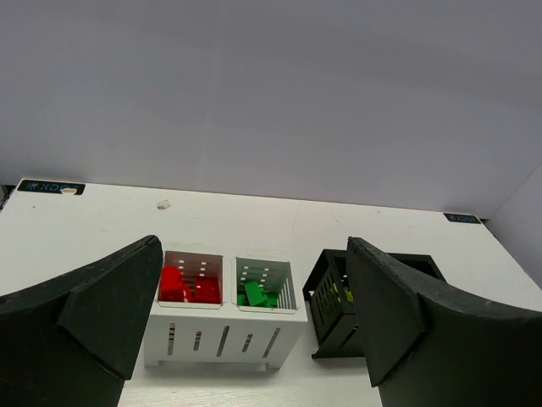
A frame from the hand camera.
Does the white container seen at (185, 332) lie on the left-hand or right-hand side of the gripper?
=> Left.
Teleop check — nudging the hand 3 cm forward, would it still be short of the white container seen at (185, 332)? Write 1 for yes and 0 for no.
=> 1
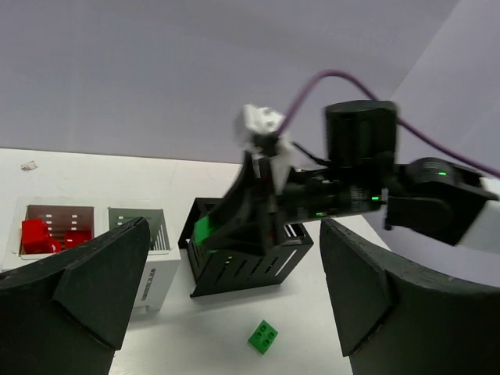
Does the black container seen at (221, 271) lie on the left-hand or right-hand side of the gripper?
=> Left.
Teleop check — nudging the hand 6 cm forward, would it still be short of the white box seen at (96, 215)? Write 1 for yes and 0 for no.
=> 1
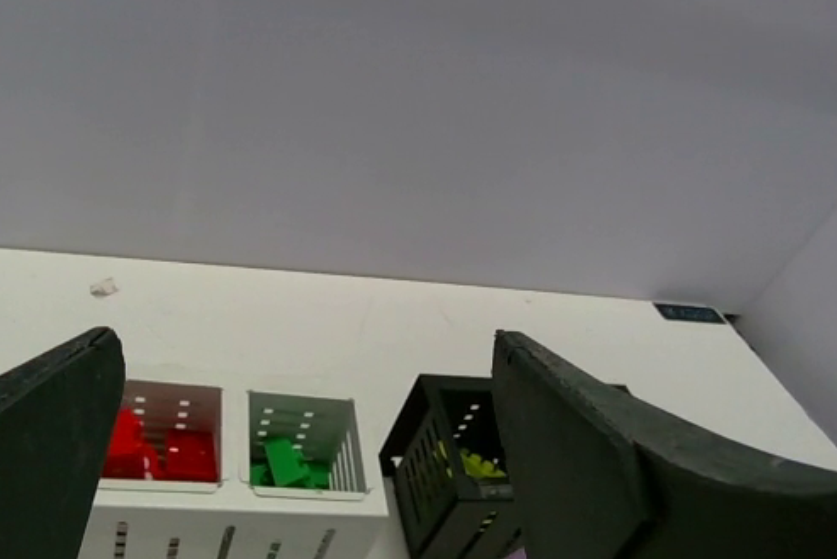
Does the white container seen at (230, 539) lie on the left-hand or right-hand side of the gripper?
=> Left.
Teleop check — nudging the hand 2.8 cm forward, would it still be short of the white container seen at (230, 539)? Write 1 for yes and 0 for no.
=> 1
